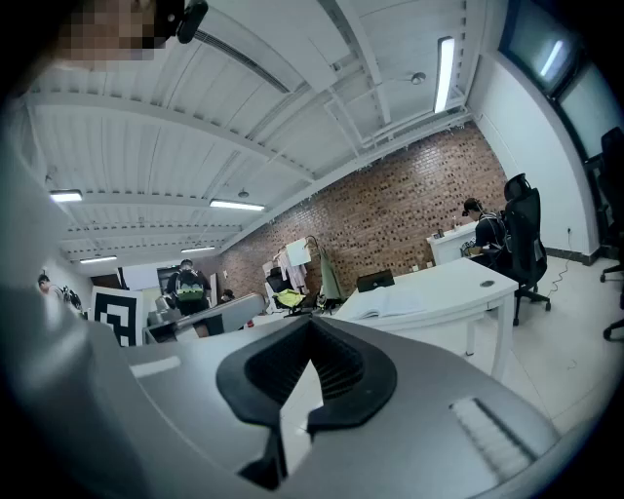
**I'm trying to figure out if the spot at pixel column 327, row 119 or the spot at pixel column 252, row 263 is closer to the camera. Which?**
spot at pixel column 327, row 119

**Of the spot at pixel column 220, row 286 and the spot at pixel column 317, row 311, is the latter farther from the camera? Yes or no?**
No.

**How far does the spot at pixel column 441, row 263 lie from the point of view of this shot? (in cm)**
162

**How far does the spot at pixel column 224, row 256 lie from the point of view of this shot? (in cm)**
550

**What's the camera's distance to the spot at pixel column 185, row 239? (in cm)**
402

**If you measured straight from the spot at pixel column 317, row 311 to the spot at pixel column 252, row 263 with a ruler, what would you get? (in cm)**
273

